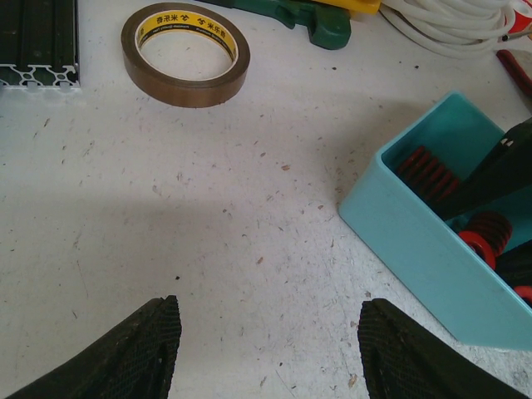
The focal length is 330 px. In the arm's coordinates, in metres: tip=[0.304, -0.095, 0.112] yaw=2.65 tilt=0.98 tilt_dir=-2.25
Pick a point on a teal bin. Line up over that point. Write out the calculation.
Teal bin: pixel (480, 311)
Spot straight below the gripper: (226, 350)
Error right in the picture ~ 0.143 m
Error up in the picture ~ 0.020 m
Picture right, in the arm's axes = (cos(yaw), sin(yaw)) = (cos(2.65), sin(2.65)) = (-0.882, 0.472)
Picture up, in the arm's axes = (-sin(yaw), cos(yaw)) = (-0.472, -0.882)
Move = error right * picture right + error up * picture up = 0.143 * (-0.882, 0.472) + 0.020 * (-0.472, -0.882) = (-0.136, 0.050) m
Target = tip + move = (0.304, -0.095) + (-0.136, 0.050) = (0.168, -0.045) m
Length of the move = sqrt((-0.136)**2 + 0.050**2) = 0.145 m
Lined up to begin with (within 0.02 m)? 0.145 >= 0.02, so no
